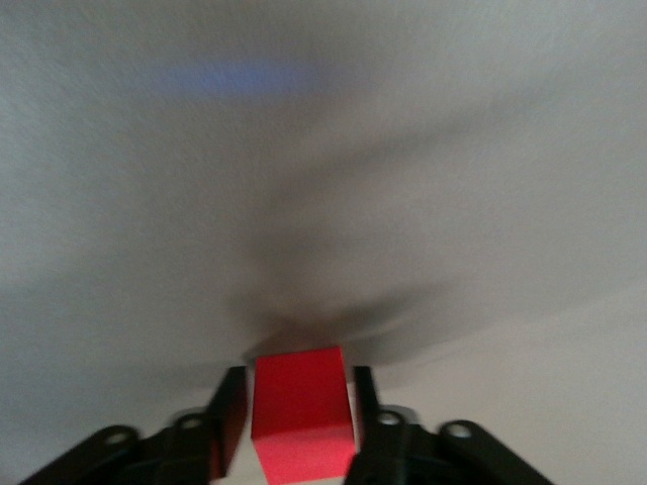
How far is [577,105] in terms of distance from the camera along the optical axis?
0.366 ft

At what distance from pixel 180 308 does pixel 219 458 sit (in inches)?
2.01

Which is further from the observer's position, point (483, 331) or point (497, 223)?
point (483, 331)

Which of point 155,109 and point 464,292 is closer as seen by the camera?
point 155,109

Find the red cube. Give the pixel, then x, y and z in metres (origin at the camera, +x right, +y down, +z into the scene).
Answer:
(300, 413), at (-0.009, 0.064, 0.146)

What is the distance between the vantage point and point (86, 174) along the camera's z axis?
0.109 metres

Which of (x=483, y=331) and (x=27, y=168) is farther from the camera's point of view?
(x=483, y=331)

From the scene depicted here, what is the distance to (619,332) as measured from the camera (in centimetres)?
17.0

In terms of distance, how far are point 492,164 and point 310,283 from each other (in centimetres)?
7.1

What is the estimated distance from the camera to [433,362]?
0.555 feet

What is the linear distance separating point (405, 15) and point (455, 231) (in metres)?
0.068

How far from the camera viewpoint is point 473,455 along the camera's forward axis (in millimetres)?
97

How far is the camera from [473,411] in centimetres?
19.4

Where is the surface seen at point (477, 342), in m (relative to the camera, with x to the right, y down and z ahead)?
(0.064, 0.041, 0.165)

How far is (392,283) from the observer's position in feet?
0.467

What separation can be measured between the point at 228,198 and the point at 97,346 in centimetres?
8.2

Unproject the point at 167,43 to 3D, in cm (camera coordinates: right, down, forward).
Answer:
(-3.8, -4.8, 9.4)

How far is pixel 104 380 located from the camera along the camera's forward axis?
0.514ft
